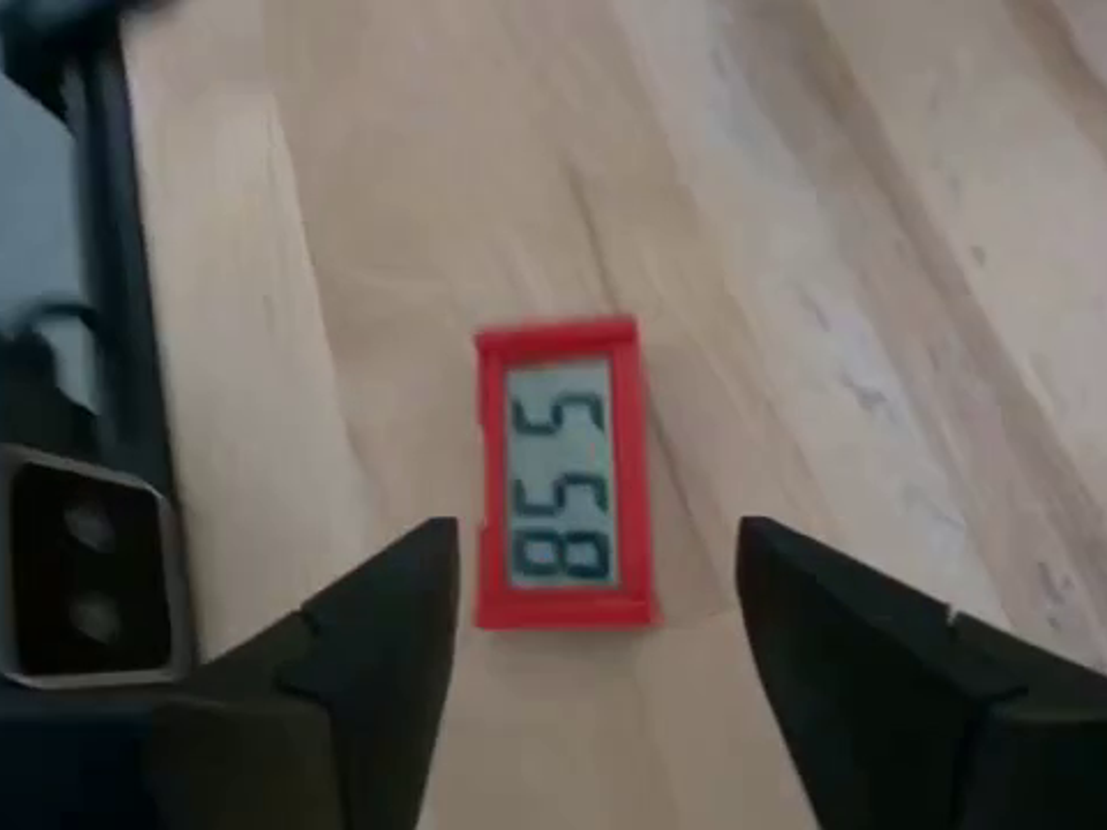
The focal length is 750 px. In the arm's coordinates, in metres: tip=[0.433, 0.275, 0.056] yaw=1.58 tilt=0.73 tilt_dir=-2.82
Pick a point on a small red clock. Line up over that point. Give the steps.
Small red clock: at (563, 533)
Where the gripper would land: (623, 568)
Gap right in the image ~ -0.011 m
Gap up in the image ~ 0.007 m
Image right, in the arm's axes = (cos(yaw), sin(yaw)) = (cos(1.58), sin(1.58)) = (-0.009, 1.000)
Image up, in the arm's axes = (-sin(yaw), cos(yaw)) = (-1.000, -0.009)
Move = gap right * image right + gap up * image up = -0.011 * (-0.009, 1.000) + 0.007 * (-1.000, -0.009) = (-0.007, -0.011) m
Target = tip + move = (0.433, 0.275) + (-0.007, -0.011) = (0.426, 0.264) m
Length of the move = sqrt((-0.007)**2 + (-0.011)**2) = 0.013 m
Already lined up (within 0.02 m)? 0.013 < 0.02, so yes
